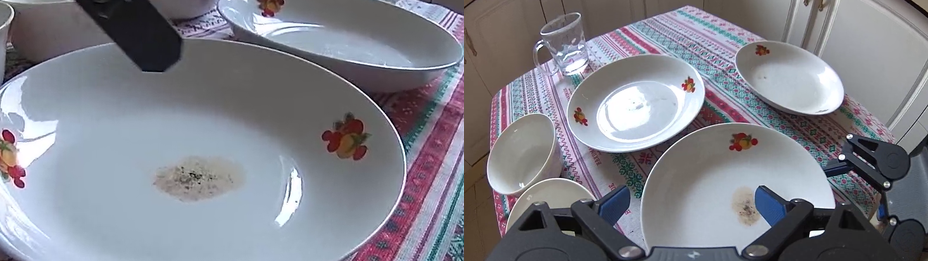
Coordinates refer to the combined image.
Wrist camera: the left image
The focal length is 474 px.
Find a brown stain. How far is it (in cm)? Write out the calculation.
Position in the image: (180, 163)
Edge pixels: (154, 179), (241, 179)
Span in pixels = 241 − 154 = 87 px
True span ≈ 3.7 cm
Depth = focal length × true span / span in pixels = 474 × 3.7 / 87 = 20.2 cm
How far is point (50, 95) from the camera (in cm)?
22.9
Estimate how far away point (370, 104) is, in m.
0.20
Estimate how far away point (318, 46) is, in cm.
34.2
